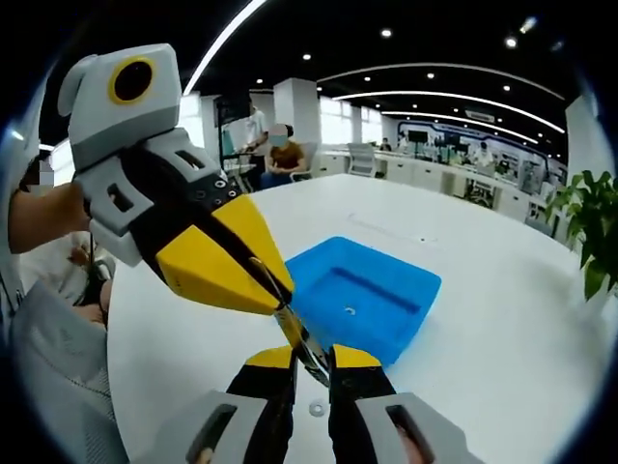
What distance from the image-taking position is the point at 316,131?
12.586 feet

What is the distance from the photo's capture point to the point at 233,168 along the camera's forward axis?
206.9 cm

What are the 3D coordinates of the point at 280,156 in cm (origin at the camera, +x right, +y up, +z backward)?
(-35.0, 99.9, -212.2)

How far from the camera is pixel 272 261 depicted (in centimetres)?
7.8

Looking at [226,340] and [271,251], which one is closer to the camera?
[271,251]

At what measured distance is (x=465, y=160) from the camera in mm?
3562

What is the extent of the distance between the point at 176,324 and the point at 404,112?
6960 millimetres

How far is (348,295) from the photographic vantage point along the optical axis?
0.867 feet

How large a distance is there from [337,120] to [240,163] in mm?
3977

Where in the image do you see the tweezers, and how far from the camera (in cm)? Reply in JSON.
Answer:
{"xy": [301, 340], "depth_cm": 8.3}

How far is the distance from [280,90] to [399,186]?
3.970 metres

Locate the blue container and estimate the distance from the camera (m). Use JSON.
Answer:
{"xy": [366, 291], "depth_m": 0.268}

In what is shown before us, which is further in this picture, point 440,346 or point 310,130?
point 310,130

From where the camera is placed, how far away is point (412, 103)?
4.230 meters

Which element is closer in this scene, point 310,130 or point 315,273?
point 315,273

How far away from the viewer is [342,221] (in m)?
0.497

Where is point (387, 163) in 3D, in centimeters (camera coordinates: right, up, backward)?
(101.5, 108.7, -244.6)

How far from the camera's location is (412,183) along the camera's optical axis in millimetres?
2264

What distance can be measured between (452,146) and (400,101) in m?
2.006
